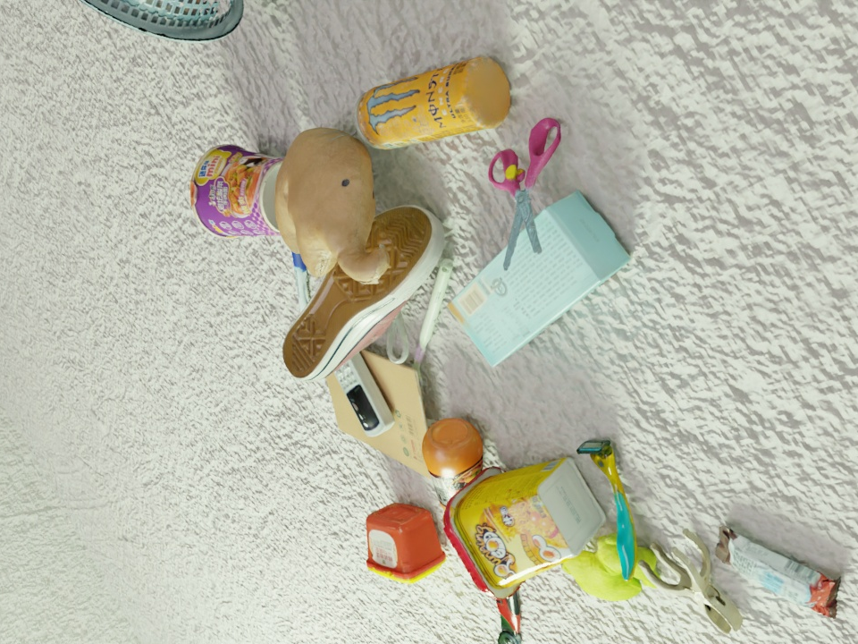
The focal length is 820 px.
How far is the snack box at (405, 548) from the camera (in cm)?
103.5
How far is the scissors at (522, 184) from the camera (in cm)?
66.1
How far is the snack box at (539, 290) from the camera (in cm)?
72.0
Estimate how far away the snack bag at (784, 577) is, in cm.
67.9
